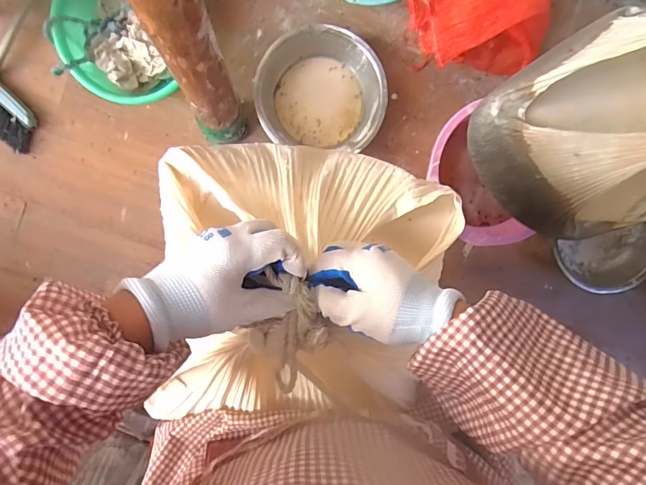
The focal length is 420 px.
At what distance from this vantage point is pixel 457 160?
120.1 cm

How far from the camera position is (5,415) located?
0.250 metres

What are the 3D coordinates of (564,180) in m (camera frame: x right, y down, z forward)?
(0.402, -0.104, 0.708)

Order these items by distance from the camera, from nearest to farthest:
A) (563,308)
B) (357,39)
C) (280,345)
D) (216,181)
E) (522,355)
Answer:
1. (522,355)
2. (280,345)
3. (216,181)
4. (357,39)
5. (563,308)

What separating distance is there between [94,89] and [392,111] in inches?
31.25

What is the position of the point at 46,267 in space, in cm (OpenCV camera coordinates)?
(-76.3, 6.8, 117.2)

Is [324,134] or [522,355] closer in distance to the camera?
[522,355]

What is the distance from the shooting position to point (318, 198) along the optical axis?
455 millimetres

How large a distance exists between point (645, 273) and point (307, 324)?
1.380 meters

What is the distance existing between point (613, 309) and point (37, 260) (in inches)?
71.11

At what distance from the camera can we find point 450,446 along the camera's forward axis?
42.2 cm

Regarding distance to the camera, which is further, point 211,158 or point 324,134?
point 324,134

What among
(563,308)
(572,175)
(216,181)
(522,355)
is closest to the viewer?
(522,355)

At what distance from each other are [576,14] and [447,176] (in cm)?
63.2

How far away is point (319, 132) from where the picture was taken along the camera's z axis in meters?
1.212

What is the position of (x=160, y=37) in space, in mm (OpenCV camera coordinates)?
(-263, -332, 686)

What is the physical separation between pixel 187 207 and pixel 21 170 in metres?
0.970

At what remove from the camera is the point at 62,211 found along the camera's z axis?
3.851ft

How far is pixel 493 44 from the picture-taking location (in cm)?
115.1

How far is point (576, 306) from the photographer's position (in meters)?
1.452

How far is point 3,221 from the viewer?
1.159 metres

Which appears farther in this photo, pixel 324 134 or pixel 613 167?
pixel 324 134

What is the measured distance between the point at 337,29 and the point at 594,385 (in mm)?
1040
